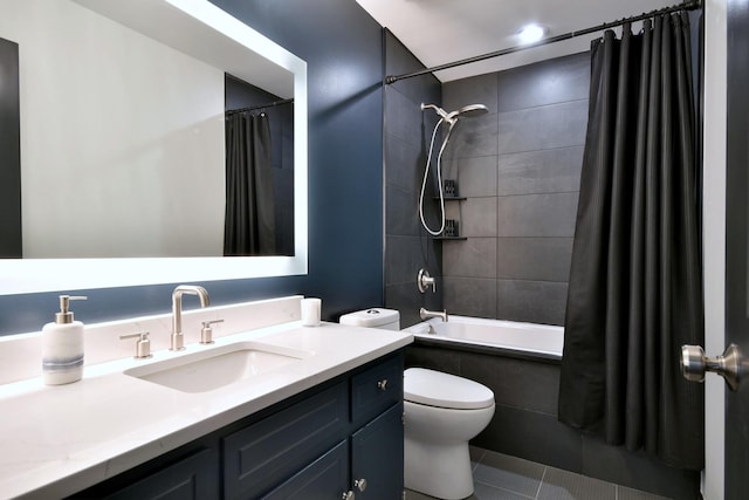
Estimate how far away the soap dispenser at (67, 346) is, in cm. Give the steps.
Edges: (65, 294), (61, 385)
True size: about 20.1 cm
Apparent size = sqrt((65 - 61)^2 + (385 - 294)^2) = 91 px
Focal length: about 390 px
Distance = focal length * true size / apparent size = 390 * 20.1 / 91 = 86.1 cm
